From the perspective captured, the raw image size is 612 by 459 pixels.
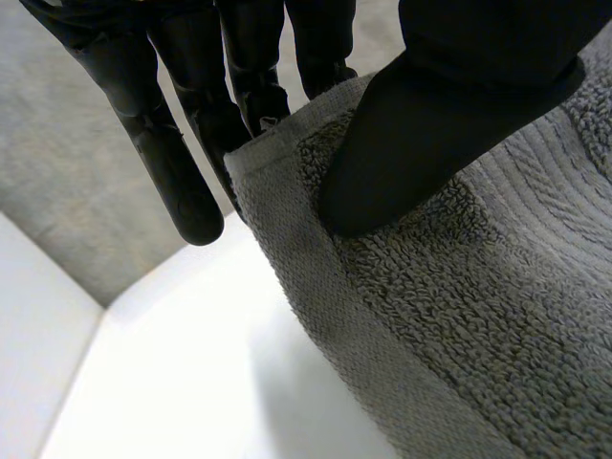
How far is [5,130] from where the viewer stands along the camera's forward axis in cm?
48.8

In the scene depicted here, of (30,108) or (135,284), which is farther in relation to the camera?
(135,284)

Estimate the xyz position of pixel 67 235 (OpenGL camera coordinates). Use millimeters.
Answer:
(-349, -4, -543)

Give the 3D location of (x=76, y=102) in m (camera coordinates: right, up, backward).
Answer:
(-0.312, 0.176, -0.503)

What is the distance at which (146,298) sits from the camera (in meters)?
0.48

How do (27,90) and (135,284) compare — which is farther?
(135,284)

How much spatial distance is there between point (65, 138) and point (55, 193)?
79 mm

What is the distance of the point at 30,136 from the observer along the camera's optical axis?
19.59 inches

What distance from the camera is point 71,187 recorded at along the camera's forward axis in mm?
528

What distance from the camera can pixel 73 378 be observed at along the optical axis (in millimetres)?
404

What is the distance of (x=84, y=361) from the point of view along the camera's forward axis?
16.98 inches

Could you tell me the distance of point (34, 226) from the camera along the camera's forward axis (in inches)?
20.77

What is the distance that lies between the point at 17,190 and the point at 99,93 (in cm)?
17.6

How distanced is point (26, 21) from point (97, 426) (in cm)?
48.7

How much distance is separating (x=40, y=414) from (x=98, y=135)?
0.36 metres

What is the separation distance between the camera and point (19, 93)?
1.582ft

